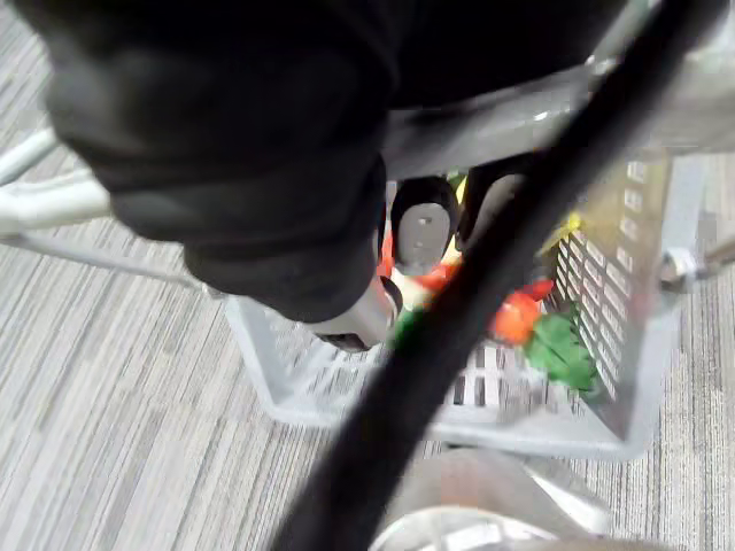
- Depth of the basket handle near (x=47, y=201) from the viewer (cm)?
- Maybe 11.7 centimeters.
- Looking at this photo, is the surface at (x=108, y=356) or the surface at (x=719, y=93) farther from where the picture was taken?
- The surface at (x=108, y=356) is further.
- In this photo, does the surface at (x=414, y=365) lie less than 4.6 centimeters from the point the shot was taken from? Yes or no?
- no
